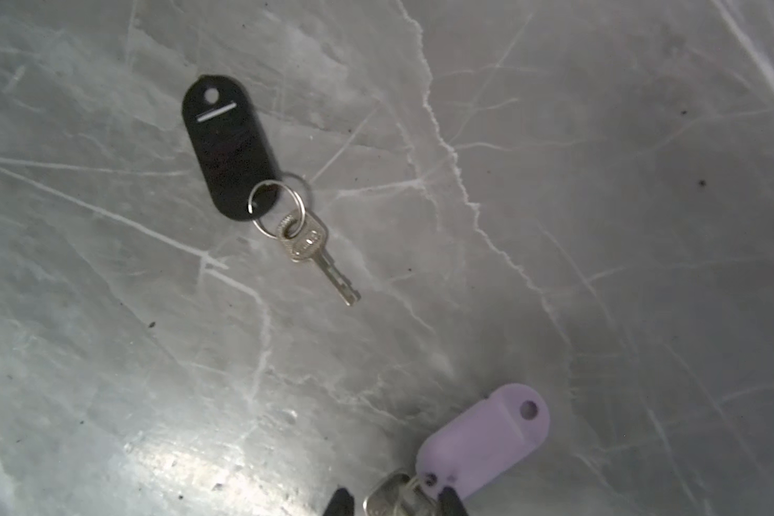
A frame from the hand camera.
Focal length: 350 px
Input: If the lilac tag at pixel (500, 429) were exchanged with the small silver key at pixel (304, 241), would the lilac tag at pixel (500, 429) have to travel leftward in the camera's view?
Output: Yes
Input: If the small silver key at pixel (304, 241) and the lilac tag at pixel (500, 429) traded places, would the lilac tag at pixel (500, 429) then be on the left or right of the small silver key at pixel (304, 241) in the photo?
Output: Left
